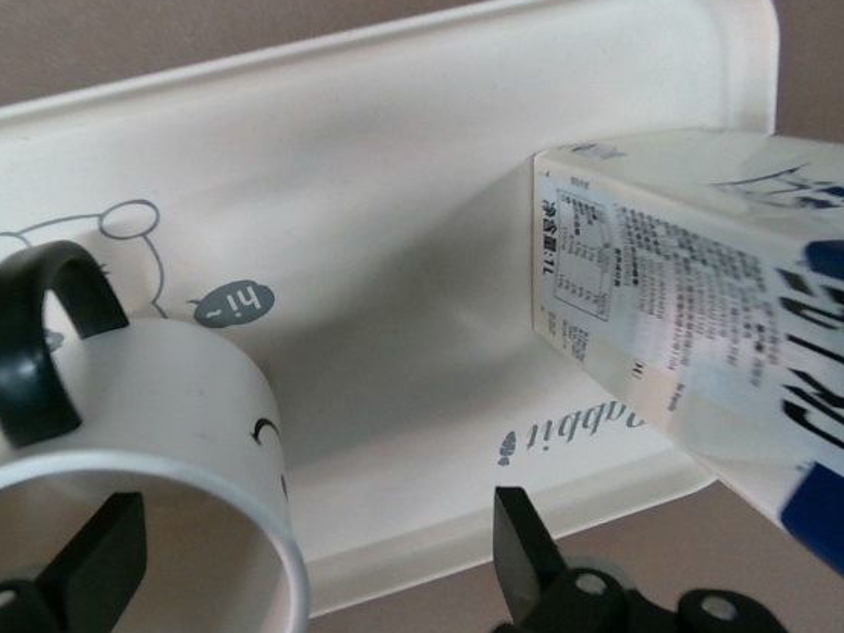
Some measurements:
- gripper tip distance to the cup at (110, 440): 0.063 metres
